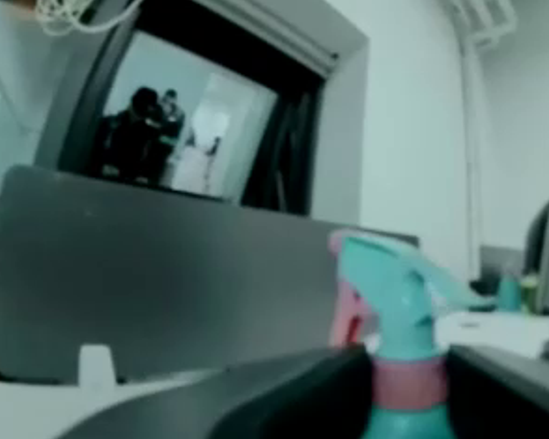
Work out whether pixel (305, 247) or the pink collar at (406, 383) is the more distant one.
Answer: pixel (305, 247)
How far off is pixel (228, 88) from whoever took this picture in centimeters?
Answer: 122.9cm
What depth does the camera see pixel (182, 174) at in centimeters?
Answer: 114.9cm
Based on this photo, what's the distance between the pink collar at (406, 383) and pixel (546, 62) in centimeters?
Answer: 259.7cm
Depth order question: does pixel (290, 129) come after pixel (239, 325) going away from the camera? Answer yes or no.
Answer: yes
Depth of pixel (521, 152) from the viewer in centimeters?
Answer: 140.5cm
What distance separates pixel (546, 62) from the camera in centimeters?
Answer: 126.7cm
